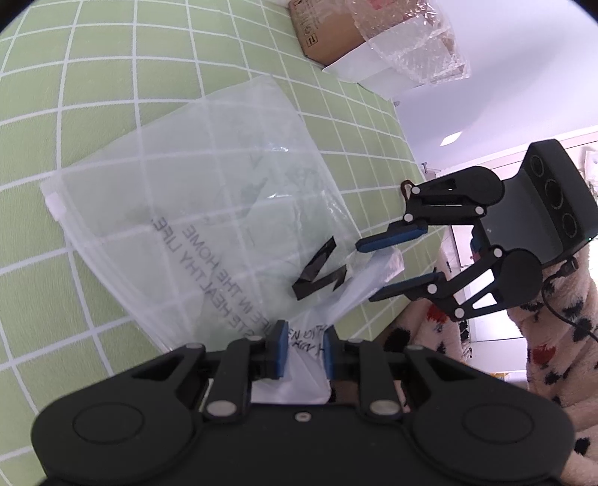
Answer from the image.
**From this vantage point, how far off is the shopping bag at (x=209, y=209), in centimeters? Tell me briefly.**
15.3 cm or so.

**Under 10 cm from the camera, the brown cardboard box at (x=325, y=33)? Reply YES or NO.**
NO

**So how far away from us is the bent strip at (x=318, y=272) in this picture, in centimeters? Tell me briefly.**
About 20.4 cm.

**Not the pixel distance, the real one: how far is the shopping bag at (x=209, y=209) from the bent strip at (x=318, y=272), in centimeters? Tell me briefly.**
Estimated: 9.1 cm.

